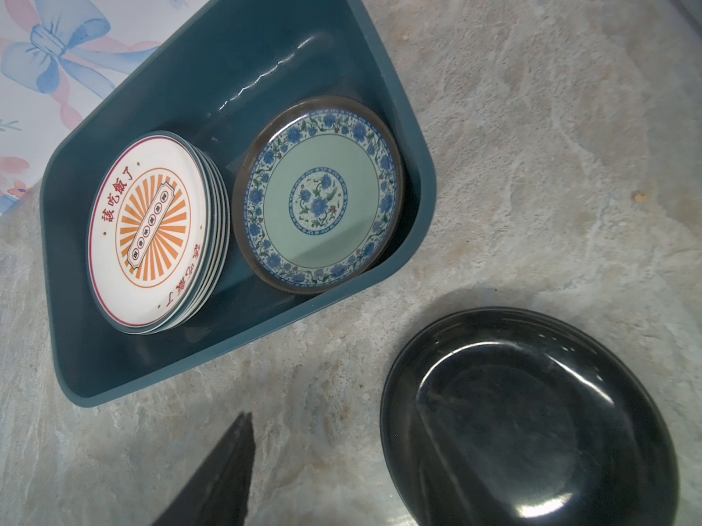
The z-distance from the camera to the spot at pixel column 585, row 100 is 8.2 in.
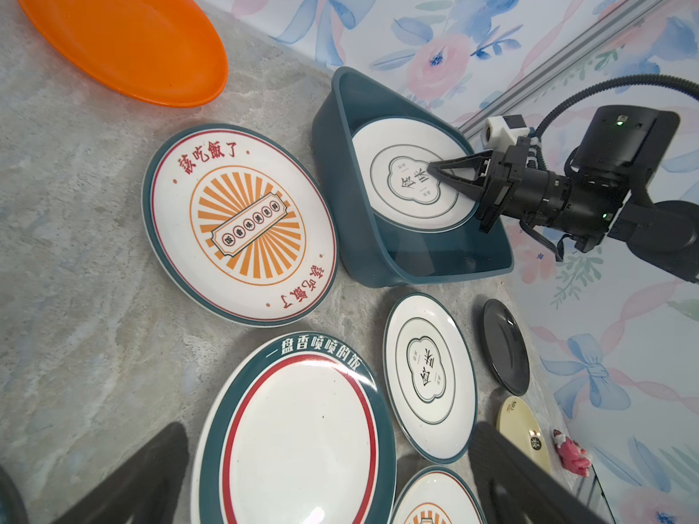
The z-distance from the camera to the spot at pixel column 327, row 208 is 13.0 in.
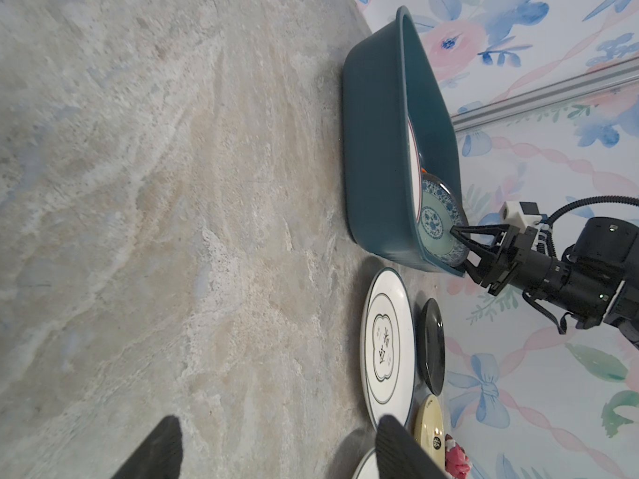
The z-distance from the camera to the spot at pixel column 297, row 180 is 10.3 in.
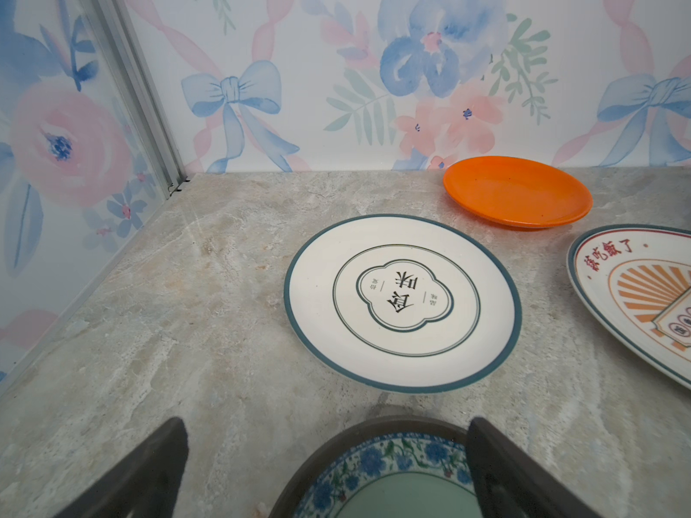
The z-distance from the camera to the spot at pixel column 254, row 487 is 6.0 in.
